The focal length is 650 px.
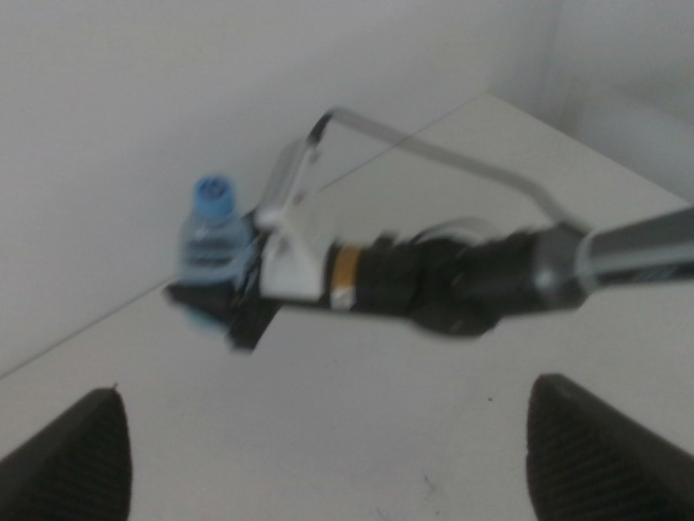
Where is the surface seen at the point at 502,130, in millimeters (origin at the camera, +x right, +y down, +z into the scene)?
(209, -175, 900)

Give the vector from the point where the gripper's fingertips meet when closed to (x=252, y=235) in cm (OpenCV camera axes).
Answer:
(-6.9, -5.1, 37.9)

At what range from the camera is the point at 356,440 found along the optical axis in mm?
620

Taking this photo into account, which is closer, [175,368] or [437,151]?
[175,368]

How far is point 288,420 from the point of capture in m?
0.636

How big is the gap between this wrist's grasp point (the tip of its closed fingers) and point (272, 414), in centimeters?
54.0

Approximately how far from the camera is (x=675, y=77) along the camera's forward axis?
88.3 cm

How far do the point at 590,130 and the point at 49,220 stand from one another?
0.818 metres

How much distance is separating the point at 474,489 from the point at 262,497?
187 mm

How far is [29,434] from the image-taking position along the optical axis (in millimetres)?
638

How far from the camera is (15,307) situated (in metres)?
0.635

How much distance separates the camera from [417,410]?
636 millimetres

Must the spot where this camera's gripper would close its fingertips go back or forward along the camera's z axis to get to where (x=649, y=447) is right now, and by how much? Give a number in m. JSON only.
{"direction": "back", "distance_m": 0.028}

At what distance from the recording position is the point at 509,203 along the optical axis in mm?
808

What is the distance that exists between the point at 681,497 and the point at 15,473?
82 mm

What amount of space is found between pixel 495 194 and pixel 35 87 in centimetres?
53.1

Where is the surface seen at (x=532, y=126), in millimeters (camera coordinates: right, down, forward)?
(248, -180, 899)

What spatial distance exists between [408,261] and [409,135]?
453 millimetres

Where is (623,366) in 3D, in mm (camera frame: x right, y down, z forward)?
(264, 102, 648)

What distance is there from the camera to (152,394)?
2.159 ft

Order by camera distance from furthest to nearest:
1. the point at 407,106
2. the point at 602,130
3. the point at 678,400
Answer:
the point at 602,130
the point at 407,106
the point at 678,400

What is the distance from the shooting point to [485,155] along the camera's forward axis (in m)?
0.872

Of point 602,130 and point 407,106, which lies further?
point 602,130

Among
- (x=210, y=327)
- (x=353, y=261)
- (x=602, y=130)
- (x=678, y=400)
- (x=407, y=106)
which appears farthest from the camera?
(x=602, y=130)

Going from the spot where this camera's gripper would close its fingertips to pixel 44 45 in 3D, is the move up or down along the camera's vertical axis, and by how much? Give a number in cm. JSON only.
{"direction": "up", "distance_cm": 20.0}

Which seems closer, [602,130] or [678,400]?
[678,400]

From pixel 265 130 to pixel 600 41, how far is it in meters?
0.525
